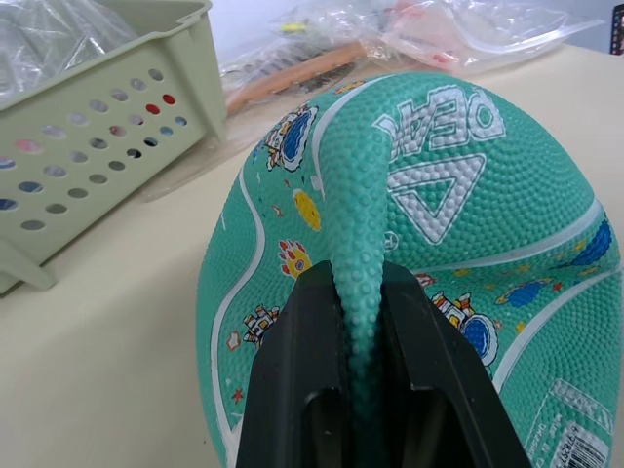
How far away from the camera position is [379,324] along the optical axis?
0.222 ft

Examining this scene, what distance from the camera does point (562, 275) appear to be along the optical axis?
130 millimetres

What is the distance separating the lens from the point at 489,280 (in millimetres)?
118

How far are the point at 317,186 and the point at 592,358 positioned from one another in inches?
4.62

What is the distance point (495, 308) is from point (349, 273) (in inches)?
3.11

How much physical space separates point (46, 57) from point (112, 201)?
140 millimetres

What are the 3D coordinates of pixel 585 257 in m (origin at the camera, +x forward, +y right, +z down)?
(0.126, 0.090, 0.008)

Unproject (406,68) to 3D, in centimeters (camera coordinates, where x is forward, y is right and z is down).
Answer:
(47.8, 11.5, -20.7)

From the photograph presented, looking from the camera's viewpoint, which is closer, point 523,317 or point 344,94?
point 344,94

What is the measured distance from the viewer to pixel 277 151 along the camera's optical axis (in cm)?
11.5

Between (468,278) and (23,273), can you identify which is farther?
(23,273)

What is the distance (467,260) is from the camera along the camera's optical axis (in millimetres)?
109

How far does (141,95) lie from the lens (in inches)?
11.94

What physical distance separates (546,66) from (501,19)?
0.09m

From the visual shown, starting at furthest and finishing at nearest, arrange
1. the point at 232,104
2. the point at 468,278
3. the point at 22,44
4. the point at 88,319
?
1. the point at 232,104
2. the point at 22,44
3. the point at 88,319
4. the point at 468,278

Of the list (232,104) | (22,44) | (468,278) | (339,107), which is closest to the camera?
(339,107)

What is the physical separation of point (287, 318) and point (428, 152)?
5.6 cm

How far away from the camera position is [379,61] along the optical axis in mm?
480

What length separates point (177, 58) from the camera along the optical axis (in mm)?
311

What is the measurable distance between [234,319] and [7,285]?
0.713 ft

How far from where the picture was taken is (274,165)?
117mm

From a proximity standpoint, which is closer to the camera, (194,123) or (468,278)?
(468,278)

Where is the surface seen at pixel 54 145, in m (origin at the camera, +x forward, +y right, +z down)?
(0.256, -0.175, -0.060)
